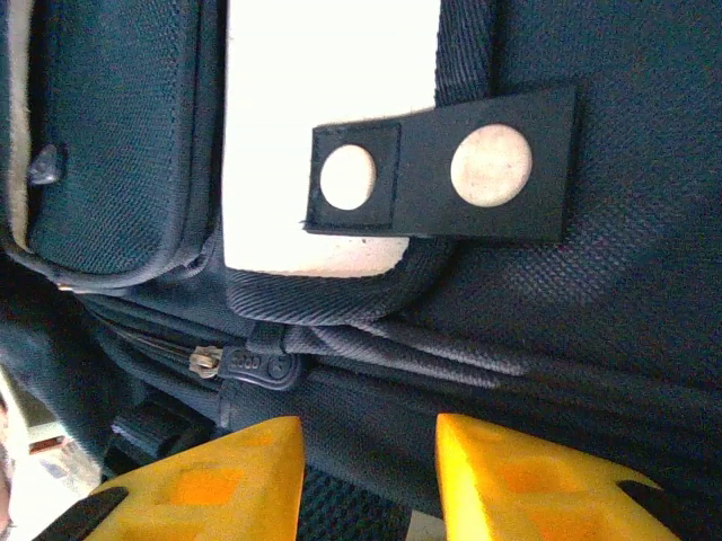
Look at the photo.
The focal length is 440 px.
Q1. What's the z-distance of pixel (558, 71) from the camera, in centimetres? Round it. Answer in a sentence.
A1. Along the camera's viewing axis, pixel (558, 71) is 8 centimetres out.

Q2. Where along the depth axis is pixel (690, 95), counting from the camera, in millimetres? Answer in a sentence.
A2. The depth of pixel (690, 95) is 67 millimetres.

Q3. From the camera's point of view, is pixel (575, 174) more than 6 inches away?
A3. No

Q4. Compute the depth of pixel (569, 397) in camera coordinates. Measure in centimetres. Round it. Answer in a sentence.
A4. The camera is separated from pixel (569, 397) by 8 centimetres.

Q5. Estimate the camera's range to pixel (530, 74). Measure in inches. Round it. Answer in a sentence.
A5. From the lens, pixel (530, 74) is about 3 inches away.

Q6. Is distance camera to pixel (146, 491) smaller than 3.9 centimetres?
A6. No

